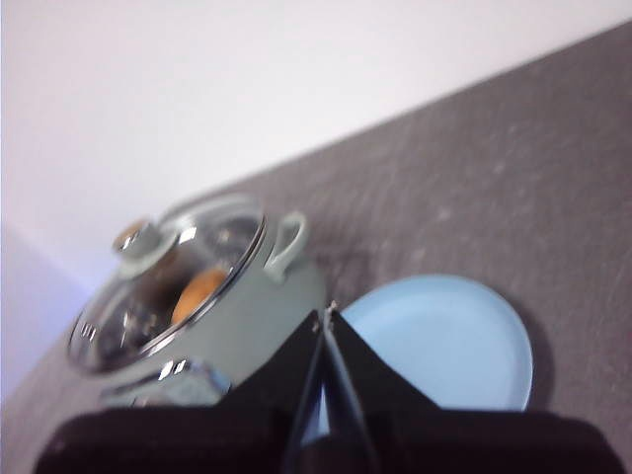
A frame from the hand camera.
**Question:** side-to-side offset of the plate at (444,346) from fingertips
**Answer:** Maybe 10.2 cm to the right.

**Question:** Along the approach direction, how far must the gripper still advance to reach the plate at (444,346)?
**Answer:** About 19.9 cm, forward only.

